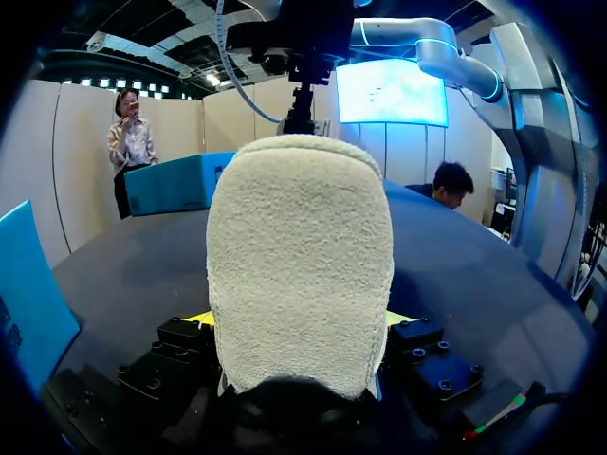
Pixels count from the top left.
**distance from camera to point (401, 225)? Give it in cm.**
It's about 33.3 centimeters away.

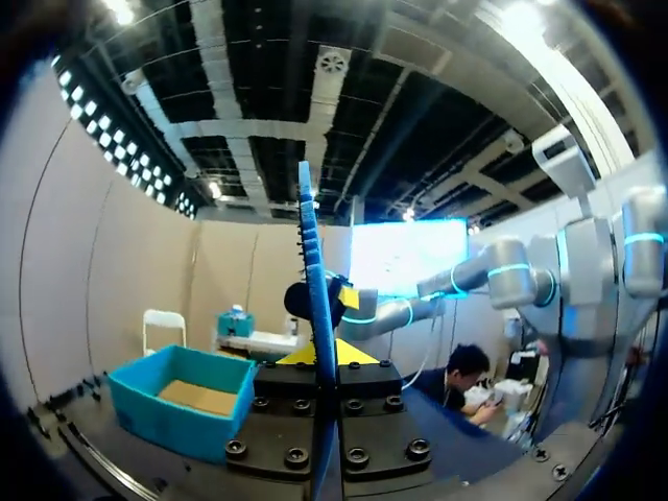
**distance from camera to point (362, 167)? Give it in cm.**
It's about 569.1 centimeters away.

